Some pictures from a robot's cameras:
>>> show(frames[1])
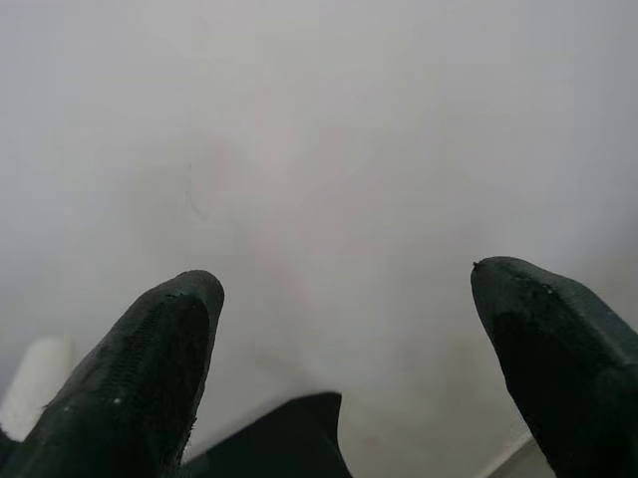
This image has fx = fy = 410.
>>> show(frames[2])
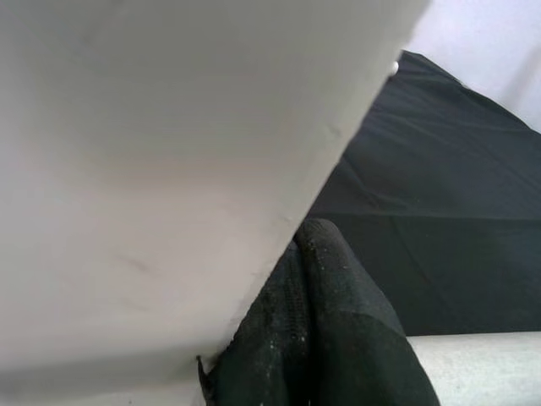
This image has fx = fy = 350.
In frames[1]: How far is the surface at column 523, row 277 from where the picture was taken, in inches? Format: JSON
{"estimate_in": 3.1}

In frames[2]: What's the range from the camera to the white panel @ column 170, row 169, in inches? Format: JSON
{"estimate_in": 2.6}

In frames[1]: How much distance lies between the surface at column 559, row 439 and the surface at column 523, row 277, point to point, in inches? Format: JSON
{"estimate_in": 1.1}

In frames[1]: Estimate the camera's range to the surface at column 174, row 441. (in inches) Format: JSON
{"estimate_in": 2.8}

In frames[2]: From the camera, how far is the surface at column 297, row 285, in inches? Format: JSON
{"estimate_in": 2.7}

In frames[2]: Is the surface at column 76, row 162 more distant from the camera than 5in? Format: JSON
{"estimate": false}

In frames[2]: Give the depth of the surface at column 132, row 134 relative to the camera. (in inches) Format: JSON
{"estimate_in": 2.4}

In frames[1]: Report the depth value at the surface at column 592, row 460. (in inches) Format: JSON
{"estimate_in": 2.5}

